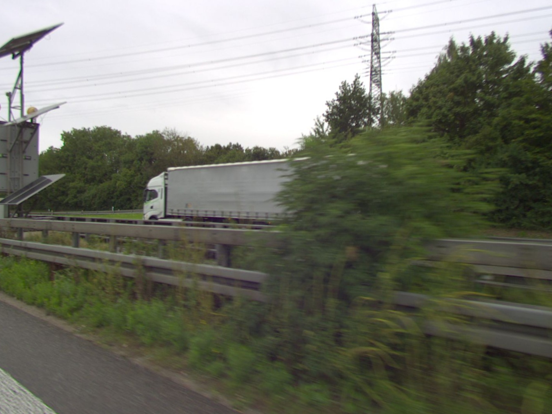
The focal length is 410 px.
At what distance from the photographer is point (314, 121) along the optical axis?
36084 mm

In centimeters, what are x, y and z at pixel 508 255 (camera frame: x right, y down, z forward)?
(168, 34, 304)

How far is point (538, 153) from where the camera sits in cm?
2252

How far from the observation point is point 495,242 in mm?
3083

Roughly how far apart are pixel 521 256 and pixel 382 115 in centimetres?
5162

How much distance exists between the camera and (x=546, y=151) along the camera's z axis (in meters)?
22.7

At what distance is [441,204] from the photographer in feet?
11.6

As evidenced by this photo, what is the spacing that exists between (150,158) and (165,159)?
25.4ft

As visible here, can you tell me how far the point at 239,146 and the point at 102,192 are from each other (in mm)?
28790

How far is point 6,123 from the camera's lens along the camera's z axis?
1149cm

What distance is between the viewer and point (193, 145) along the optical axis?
72.4 metres

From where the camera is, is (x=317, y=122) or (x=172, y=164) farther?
(x=172, y=164)

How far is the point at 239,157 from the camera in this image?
63.9 m

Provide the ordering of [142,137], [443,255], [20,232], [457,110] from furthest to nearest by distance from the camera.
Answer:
[142,137]
[457,110]
[20,232]
[443,255]

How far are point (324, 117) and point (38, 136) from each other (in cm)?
4350

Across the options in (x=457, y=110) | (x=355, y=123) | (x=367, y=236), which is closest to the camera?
(x=367, y=236)

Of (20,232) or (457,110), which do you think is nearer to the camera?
(20,232)

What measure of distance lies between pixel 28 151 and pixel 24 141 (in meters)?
0.84

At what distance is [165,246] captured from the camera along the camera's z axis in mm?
7377

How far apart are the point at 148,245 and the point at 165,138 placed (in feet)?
212

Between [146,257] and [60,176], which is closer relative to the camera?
[60,176]

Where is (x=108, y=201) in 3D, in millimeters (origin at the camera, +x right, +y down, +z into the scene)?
(-31477, -1107, 75060)

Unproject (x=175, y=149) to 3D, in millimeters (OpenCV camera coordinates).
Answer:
(-17258, -9569, 68865)
